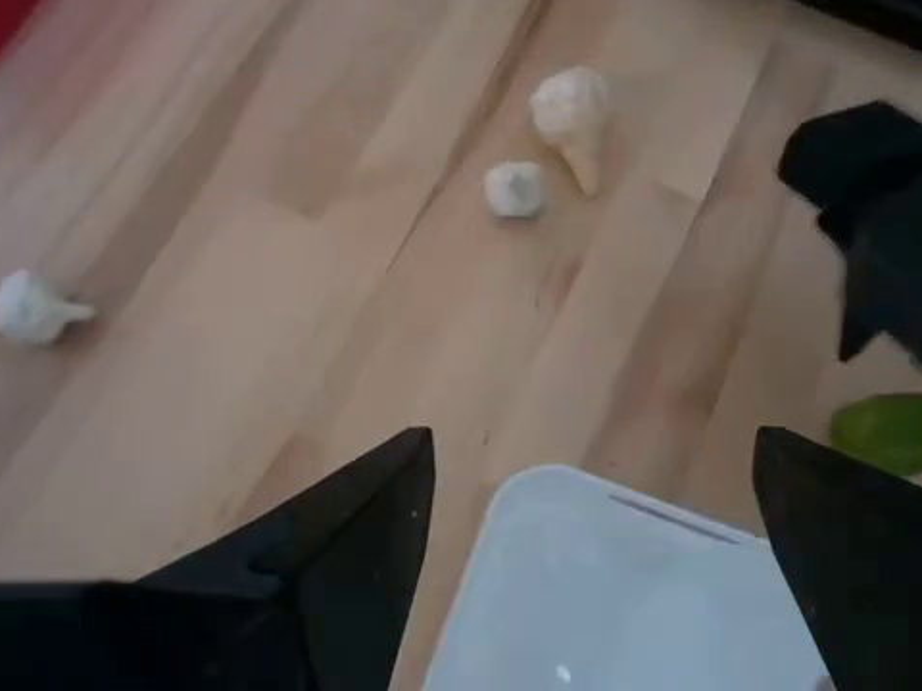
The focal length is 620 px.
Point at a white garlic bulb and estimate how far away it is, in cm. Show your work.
Location: (571, 95)
Opposite edges: (538, 131), (604, 131)
Span in pixels = 604 - 538 = 66 px
Physical span ≈ 3.5 cm
Depth = focal length · physical span / span in pixels = 620 · 3.5 / 66 = 32.9 cm
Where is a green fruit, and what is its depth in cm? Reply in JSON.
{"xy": [888, 428], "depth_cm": 28.0}
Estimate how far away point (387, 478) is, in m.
0.082
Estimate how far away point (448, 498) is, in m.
0.294
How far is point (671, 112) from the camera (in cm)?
36.1
